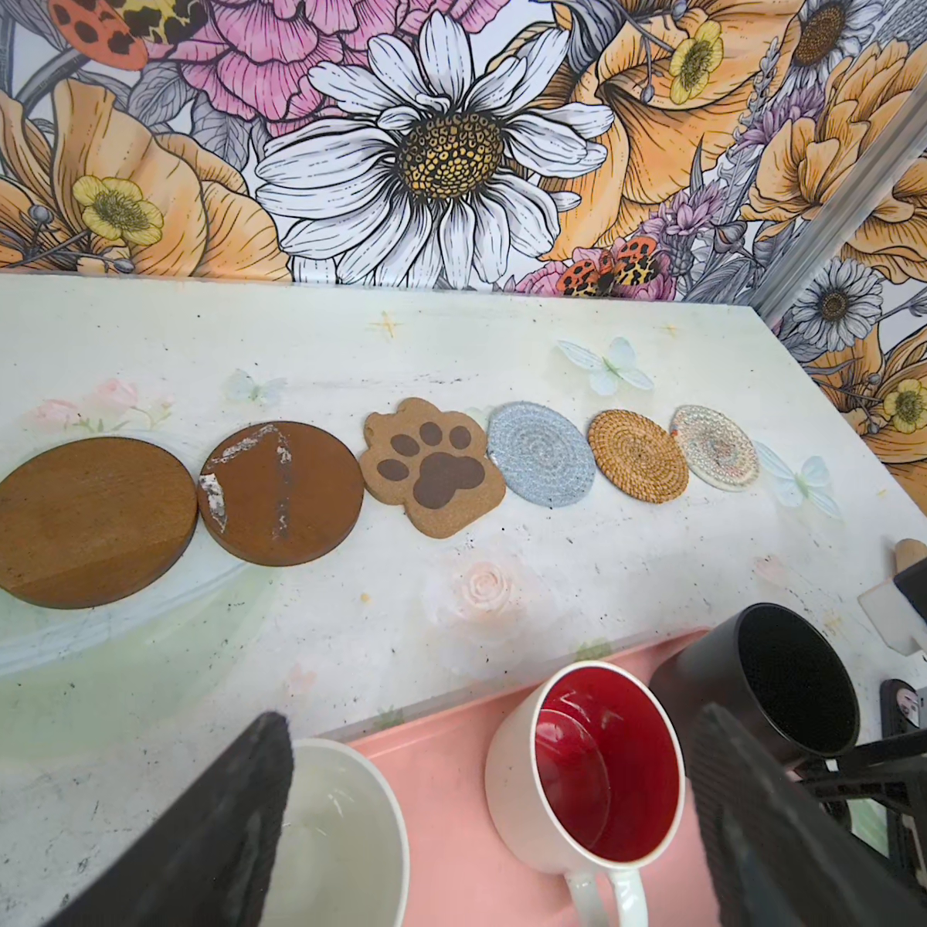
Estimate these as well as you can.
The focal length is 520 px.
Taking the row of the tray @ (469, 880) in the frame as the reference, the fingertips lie above it.
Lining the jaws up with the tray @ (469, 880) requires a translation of 1.1 cm left and 22.9 cm down.
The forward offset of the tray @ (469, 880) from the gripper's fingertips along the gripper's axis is 9.0 cm.
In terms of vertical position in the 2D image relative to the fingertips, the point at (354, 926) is further down.
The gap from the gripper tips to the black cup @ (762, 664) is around 31.9 cm.
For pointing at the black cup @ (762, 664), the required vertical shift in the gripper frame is down.
